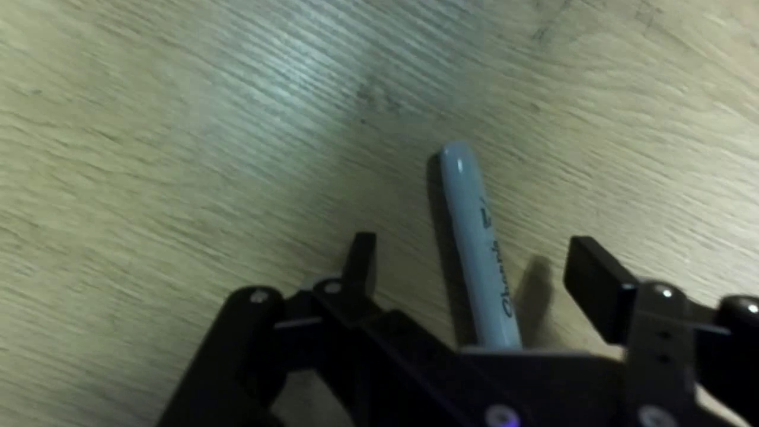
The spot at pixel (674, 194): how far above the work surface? 0.0 cm.
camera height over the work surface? 16.8 cm.
